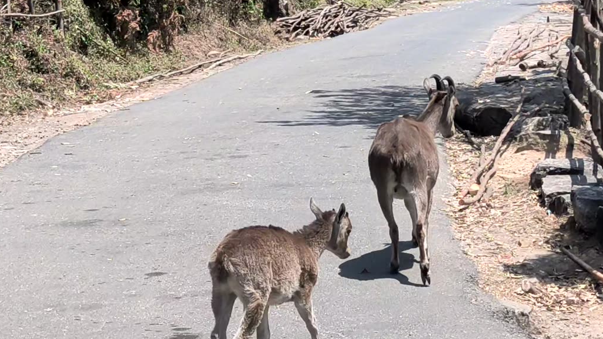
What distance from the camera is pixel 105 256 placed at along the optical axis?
8.71 metres

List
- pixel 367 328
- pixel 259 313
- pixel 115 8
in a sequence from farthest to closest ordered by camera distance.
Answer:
pixel 115 8, pixel 367 328, pixel 259 313

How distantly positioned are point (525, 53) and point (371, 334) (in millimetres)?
16352

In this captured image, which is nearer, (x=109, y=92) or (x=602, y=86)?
(x=602, y=86)

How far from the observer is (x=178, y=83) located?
2048 cm

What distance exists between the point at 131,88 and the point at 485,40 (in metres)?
10.9

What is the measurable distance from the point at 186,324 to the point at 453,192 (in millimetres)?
5046

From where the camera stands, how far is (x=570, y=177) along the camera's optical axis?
10.2 metres

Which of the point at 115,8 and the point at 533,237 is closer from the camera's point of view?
the point at 533,237

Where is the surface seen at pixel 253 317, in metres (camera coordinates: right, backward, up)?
(-0.28, -5.43, -0.86)

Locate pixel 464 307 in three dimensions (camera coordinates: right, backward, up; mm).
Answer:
(1277, -7267, -1085)

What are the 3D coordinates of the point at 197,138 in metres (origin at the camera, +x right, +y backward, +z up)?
(-1.58, -14.17, 0.47)

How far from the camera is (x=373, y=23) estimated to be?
33431 millimetres

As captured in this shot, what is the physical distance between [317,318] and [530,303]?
1755 mm

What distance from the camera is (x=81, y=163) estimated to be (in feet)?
41.9

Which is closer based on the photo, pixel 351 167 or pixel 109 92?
pixel 351 167

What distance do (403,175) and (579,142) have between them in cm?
524

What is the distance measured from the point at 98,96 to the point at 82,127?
3.14 m

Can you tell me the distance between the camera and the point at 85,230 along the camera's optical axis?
9.62 meters

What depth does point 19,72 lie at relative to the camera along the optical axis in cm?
1825

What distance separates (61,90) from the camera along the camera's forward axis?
1852 centimetres

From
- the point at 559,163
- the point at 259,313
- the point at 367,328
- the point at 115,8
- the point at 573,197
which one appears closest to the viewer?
the point at 259,313

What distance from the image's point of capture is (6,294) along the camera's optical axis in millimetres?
7740
